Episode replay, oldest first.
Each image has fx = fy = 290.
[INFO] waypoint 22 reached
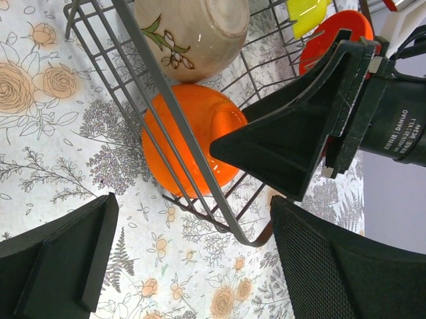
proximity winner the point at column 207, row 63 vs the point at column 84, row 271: The point at column 84, row 271.
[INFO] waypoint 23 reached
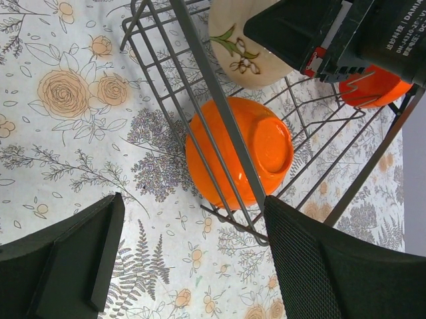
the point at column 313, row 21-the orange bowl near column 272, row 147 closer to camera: The point at column 313, row 21.
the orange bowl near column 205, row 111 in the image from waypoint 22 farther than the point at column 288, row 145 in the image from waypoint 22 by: 2.2 inches.
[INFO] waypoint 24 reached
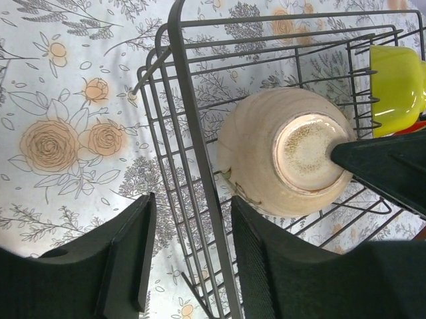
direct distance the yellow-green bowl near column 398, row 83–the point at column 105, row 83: 11.9 inches.
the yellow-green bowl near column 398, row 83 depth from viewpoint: 12.5 inches.
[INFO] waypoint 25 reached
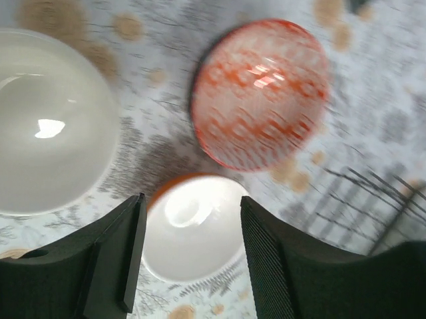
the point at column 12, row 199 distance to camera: 7.1 inches.
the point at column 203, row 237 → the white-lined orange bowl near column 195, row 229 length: 0.5 inches.
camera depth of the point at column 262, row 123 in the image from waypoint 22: 7.8 inches.
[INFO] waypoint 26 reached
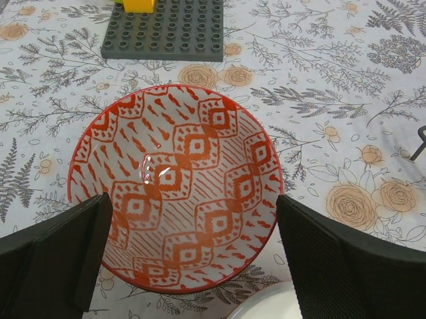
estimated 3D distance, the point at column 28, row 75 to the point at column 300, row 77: 11.0 inches.
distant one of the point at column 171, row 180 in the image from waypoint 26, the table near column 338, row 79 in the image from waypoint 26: The table near column 338, row 79 in the image from waypoint 26.
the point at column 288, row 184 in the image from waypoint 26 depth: 9.4 inches.
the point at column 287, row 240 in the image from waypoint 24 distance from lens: 3.4 inches.
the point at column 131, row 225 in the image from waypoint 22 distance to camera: 10.8 inches.
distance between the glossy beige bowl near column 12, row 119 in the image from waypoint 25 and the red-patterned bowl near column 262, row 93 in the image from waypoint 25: 8.4 inches.
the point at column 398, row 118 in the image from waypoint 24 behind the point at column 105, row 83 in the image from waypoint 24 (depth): 4.0 inches.
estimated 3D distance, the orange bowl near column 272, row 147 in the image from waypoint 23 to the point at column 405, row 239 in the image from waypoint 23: 25.4 inches.
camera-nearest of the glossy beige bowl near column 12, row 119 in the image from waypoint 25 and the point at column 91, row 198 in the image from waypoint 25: The glossy beige bowl near column 12, row 119 in the image from waypoint 25.
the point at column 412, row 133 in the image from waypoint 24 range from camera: 7.6 inches.
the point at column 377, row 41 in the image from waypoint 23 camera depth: 7.2 inches.
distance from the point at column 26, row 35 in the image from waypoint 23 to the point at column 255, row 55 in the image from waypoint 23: 7.7 inches.
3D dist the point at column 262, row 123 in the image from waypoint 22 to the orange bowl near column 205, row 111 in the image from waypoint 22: 2.8 inches.
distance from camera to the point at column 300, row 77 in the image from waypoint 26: 11.7 inches.
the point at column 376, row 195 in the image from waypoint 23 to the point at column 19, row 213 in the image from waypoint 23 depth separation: 15.1 inches.
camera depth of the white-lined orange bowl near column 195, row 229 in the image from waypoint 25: 12.2 inches.
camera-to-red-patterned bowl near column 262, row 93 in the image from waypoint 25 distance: 10.7 inches.
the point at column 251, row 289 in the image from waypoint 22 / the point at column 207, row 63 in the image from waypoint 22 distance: 12.1 inches.
